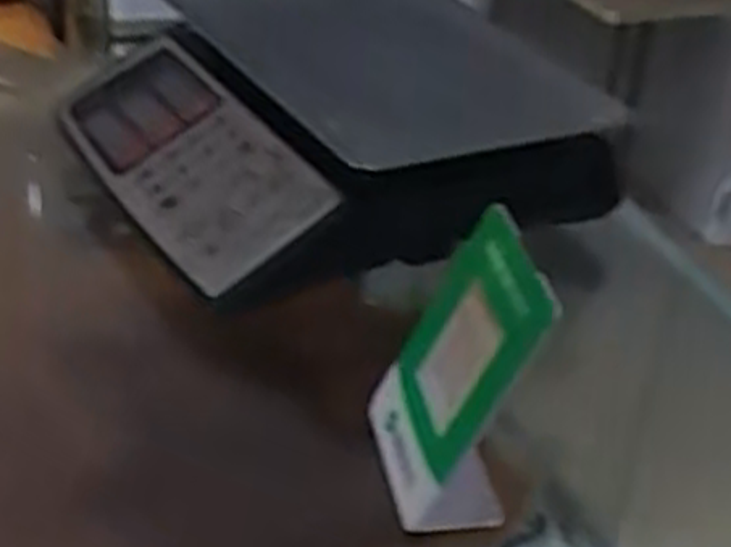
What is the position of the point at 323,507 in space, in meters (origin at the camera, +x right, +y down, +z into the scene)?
(-0.041, 0.230, 1.181)

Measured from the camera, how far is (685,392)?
3.554 ft

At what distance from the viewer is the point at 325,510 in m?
1.179

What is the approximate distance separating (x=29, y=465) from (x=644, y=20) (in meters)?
1.722

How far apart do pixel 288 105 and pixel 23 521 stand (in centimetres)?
58.8

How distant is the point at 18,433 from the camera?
1228 millimetres

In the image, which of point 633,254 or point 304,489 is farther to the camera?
point 304,489

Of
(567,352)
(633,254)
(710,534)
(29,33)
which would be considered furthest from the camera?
(29,33)

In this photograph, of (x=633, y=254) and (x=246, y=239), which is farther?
(x=633, y=254)

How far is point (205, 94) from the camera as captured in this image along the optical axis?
0.942 m

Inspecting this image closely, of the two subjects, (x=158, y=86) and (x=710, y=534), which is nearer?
(x=158, y=86)

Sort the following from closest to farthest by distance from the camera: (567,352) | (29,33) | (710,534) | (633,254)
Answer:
(633,254)
(567,352)
(710,534)
(29,33)

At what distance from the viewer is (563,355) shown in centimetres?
114.4

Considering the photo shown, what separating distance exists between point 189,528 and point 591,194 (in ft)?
2.034

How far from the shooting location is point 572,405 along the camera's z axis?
1.202 metres

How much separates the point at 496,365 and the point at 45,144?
202.5 centimetres

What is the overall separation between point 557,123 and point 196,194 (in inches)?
11.37

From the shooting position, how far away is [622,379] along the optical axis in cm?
112.2

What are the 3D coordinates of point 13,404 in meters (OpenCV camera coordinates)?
(-0.356, 0.132, 1.226)

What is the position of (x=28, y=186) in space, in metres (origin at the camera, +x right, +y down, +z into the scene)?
(-0.733, -0.189, 2.648)

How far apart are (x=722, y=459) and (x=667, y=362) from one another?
0.155m

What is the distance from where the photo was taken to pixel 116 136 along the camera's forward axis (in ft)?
3.105

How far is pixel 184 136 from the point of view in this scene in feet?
3.072
